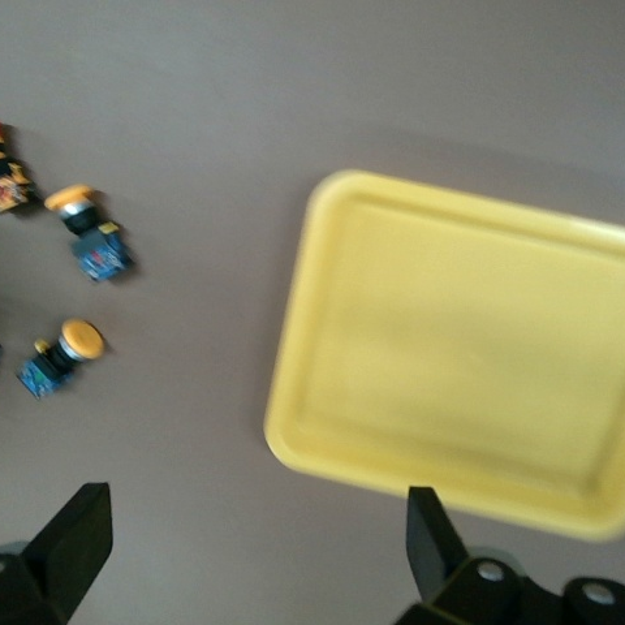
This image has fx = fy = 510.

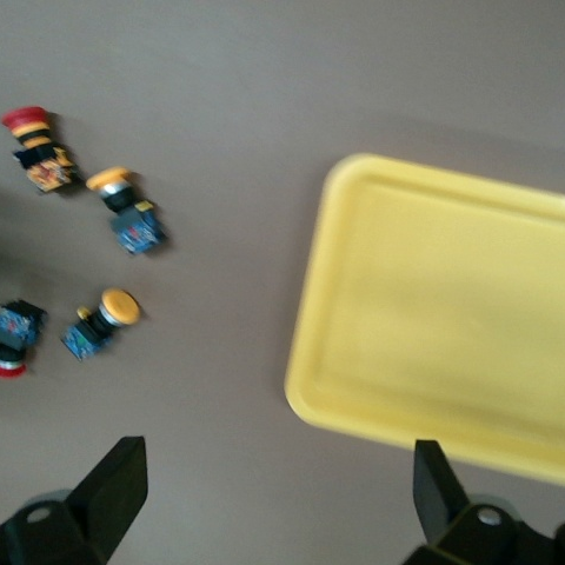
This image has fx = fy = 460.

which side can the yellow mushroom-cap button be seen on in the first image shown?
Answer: left
